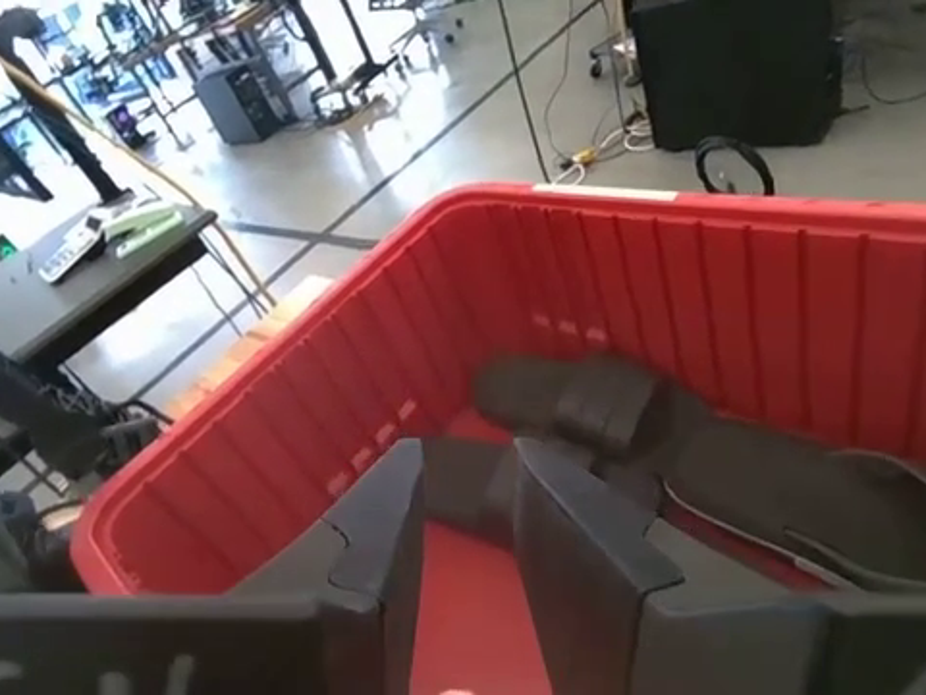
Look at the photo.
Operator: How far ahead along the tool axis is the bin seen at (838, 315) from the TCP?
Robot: 0.250 metres
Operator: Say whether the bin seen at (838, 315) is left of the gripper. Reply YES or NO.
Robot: NO
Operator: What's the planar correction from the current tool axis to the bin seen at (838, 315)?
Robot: 0.236 metres right and 0.051 metres down
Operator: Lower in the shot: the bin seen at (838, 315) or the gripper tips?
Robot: the gripper tips
